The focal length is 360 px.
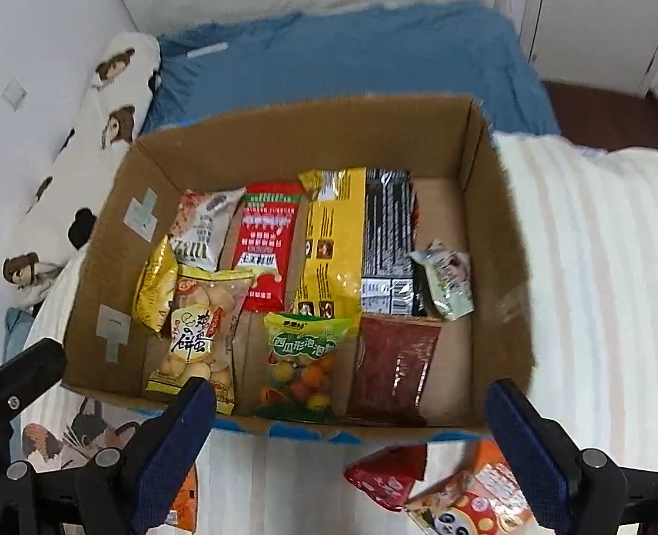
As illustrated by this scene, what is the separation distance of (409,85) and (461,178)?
79.5cm

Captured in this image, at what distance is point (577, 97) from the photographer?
145.5cm

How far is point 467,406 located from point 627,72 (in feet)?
7.850

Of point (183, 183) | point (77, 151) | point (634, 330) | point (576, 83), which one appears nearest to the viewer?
point (634, 330)

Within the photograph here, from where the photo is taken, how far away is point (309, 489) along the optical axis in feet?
0.902

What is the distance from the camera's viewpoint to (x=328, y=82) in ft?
3.489

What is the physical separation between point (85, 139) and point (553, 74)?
7.717 feet

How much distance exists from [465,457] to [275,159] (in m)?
0.342

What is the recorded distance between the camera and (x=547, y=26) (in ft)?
4.294

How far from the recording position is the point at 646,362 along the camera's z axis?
227 mm

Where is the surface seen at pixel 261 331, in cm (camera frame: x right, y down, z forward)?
(-6.6, 6.2, 34.4)

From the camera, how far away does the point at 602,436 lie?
8.64 inches

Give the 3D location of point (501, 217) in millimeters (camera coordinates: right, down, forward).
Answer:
(128, -38, 244)

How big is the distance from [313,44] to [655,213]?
1.282 metres

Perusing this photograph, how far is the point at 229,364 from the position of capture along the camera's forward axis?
0.323 metres

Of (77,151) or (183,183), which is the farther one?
(77,151)

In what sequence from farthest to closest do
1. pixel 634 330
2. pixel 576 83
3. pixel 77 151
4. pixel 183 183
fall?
pixel 576 83
pixel 77 151
pixel 183 183
pixel 634 330

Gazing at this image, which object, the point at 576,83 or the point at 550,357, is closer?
the point at 550,357

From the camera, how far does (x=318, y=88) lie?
1.060 metres

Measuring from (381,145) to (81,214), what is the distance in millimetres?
997

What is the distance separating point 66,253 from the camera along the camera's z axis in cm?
84.7

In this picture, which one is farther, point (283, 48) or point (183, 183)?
point (283, 48)

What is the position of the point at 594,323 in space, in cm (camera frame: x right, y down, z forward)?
(24.1, 4.9, 26.0)
